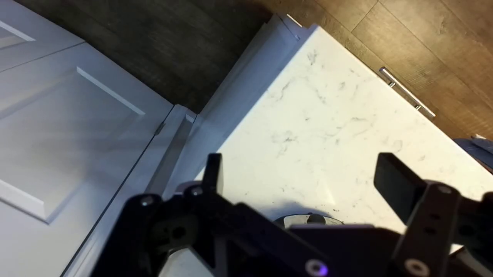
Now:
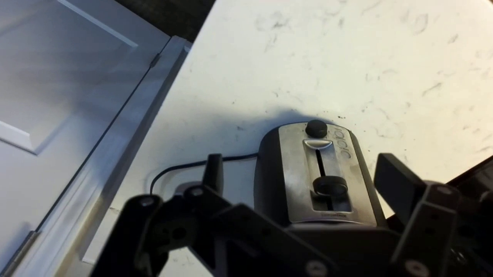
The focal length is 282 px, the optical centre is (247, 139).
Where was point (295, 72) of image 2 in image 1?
[299, 173]
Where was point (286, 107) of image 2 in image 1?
[290, 200]
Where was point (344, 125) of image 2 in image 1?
[338, 217]
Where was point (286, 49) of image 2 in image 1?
[293, 157]
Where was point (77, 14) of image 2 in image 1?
[93, 84]
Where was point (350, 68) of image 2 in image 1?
[344, 173]
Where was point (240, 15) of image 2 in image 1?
[260, 131]
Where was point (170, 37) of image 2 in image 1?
[173, 105]
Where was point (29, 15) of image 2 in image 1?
[52, 86]
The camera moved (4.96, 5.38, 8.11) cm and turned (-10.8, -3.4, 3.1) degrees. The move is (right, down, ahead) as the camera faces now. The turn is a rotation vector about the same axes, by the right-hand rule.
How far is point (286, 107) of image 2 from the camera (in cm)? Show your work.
Match in image 1: (290, 200)
Lens distortion: small
With the camera's turn undone = (290, 200) rotated by (10.8, 3.4, -3.1) degrees = (308, 143)
Disparity in y = 143 − 107 = 36 px
Pixels from centre = 143 − 139 = 4 px
Depth = (focal length × move down − pixels from centre × move ahead) / disparity = (282 × 5.38 − 4 × 8.11) / 36 = (1517.16 − 32.44) / 36 = 1484.72 / 36 = 41.2 cm
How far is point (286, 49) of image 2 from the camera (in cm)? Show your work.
Match in image 1: (293, 157)
Lens distortion: small
With the camera's turn undone = (293, 157) rotated by (10.8, 3.4, -3.1) degrees = (310, 101)
Disparity in y = 101 − 49 = 52 px
Pixels from centre = 101 − 139 = -38 px
Depth = (focal length × move down − pixels from centre × move ahead) / disparity = (282 × 5.38 − (-38) × 8.11) / 52 = (1517.16 − (-308.18)) / 52 = 1825.34 / 52 = 35.1 cm
